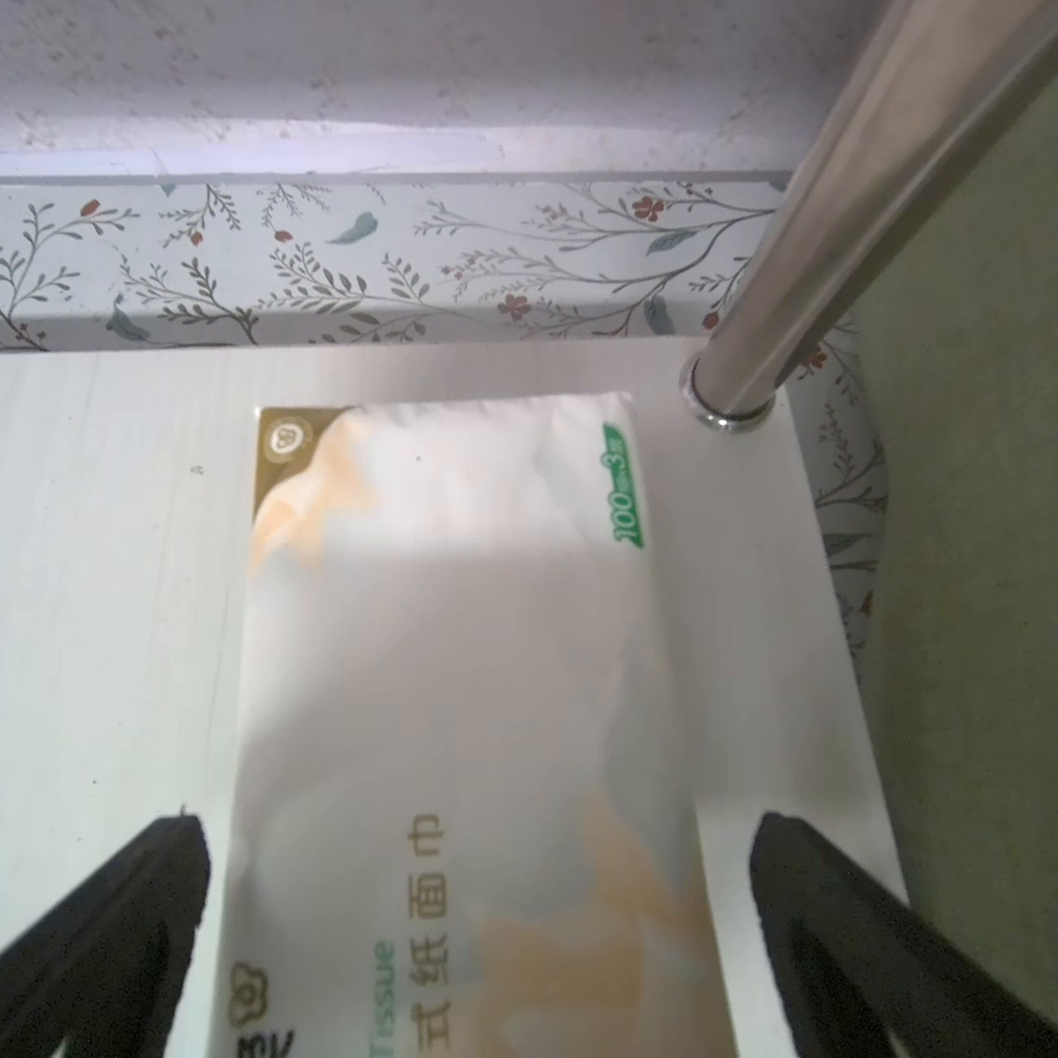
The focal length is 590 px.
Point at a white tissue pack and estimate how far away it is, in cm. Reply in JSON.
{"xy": [464, 897], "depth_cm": 9.6}
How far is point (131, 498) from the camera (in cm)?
18.6
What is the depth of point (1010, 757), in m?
0.13
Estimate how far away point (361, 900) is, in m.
0.10
